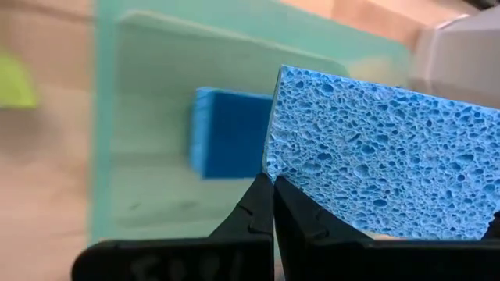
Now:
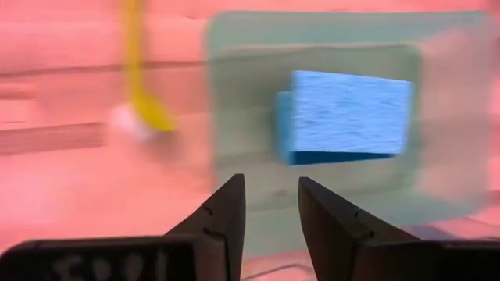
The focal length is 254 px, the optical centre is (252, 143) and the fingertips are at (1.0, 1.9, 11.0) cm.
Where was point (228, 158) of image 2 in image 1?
[121, 156]
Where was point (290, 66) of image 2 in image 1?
[215, 59]
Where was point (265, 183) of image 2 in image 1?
[170, 190]
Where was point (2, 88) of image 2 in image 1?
out of view
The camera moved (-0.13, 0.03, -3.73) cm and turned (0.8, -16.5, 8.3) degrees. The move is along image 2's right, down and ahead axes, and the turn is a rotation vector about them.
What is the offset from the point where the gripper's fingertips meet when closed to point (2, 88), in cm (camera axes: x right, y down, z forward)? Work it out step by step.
In image 1: out of view, so can't triangulate
Depth ≈ 20.9 cm
Right of the camera ≈ -20.8 cm
Down from the camera ≈ -4.6 cm
From the fingertips = (right, down, depth) − fingertips = (-20.8, -4.6, 20.9) − (1.0, 1.9, 11.0) = (-21.8, -6.5, 9.9) cm
Between the fingers? no
